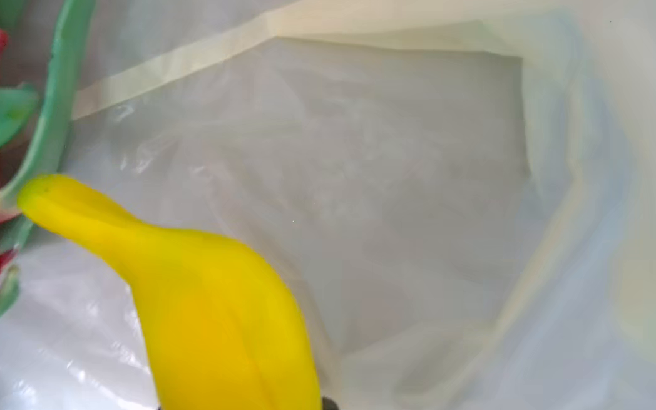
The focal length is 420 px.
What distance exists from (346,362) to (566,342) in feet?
0.212

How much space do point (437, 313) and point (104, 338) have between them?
4.23 inches

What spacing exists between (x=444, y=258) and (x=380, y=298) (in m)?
0.022

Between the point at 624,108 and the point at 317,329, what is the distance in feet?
0.347

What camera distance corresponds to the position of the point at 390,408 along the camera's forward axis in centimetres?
14.3

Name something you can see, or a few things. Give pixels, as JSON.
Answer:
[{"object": "banana", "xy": [234, 339]}]

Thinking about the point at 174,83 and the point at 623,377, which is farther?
the point at 623,377

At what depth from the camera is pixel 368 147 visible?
0.428 feet

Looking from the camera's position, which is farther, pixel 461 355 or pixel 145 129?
pixel 461 355

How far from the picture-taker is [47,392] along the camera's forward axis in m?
0.133

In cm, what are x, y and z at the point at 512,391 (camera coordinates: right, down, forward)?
(5.4, 5.3, 14.4)

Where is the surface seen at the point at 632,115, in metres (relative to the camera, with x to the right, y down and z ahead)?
(0.083, -0.024, 0.135)

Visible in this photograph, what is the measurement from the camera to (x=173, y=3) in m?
0.117

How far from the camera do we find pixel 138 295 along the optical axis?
0.075 metres

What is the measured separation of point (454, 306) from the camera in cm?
14.0

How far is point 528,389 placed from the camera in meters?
0.144

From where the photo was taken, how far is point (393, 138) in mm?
131
